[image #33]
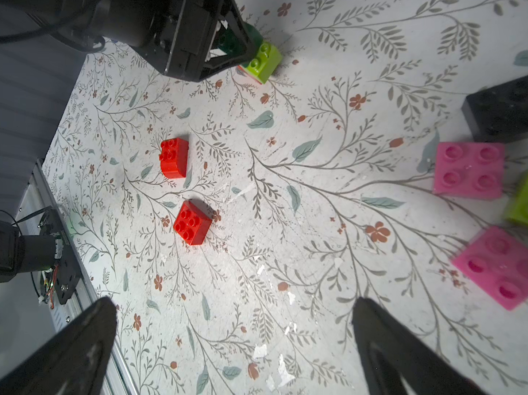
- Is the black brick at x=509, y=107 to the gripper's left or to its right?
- Confirmed: right.
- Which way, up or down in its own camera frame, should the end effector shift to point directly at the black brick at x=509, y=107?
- Shift up.
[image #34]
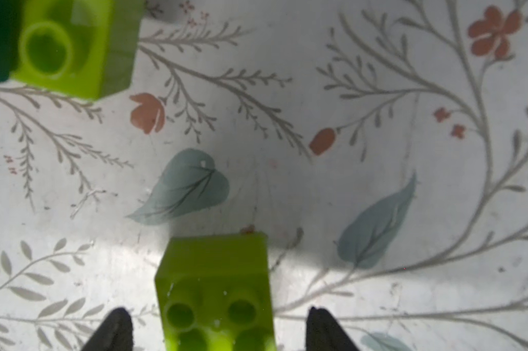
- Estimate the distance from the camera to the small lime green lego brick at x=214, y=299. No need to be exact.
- The camera is 0.09 m from the small lime green lego brick at x=214, y=299.
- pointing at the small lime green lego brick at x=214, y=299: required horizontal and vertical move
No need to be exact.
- Move 0.00 m to the left and 0.01 m up.
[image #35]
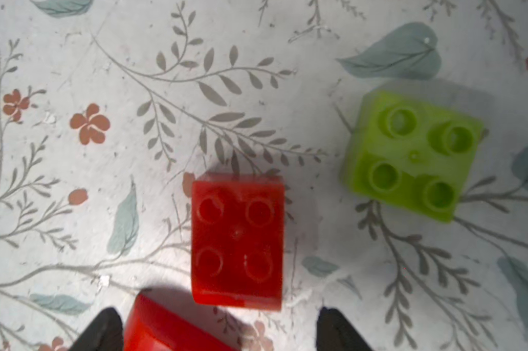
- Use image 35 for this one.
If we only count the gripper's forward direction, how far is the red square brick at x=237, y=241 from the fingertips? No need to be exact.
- The red square brick at x=237, y=241 is 0.03 m ahead.
